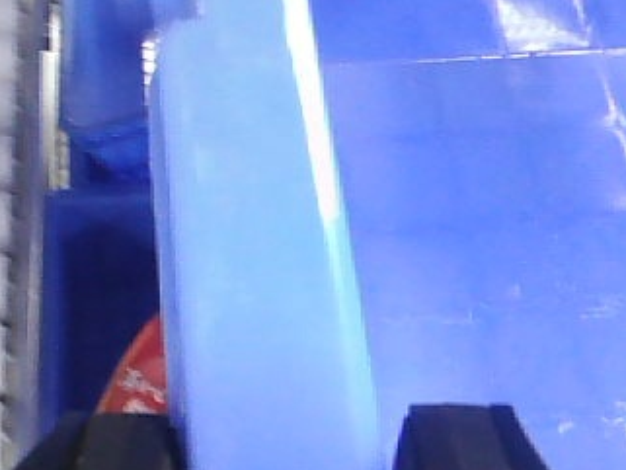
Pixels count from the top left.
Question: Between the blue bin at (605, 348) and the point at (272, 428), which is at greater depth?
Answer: The blue bin at (605, 348)

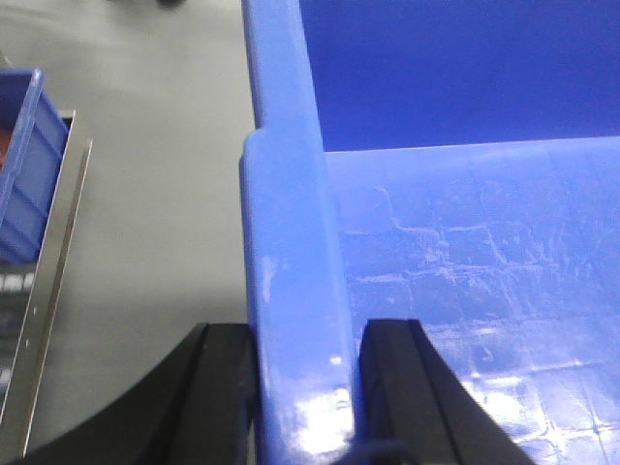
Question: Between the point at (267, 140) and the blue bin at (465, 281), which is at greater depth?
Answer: The blue bin at (465, 281)

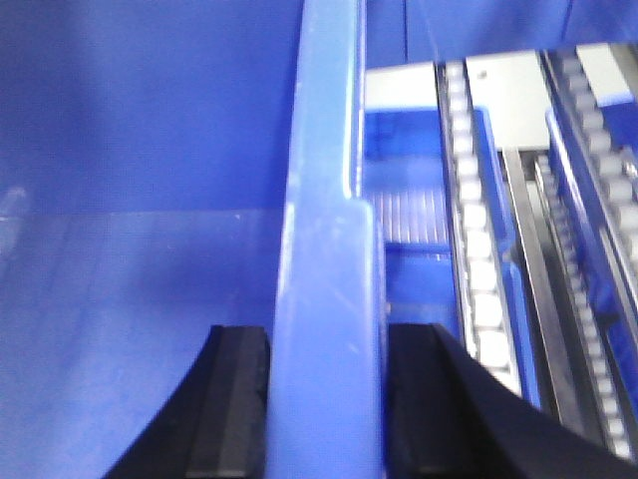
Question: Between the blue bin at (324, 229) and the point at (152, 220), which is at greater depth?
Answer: The point at (152, 220)

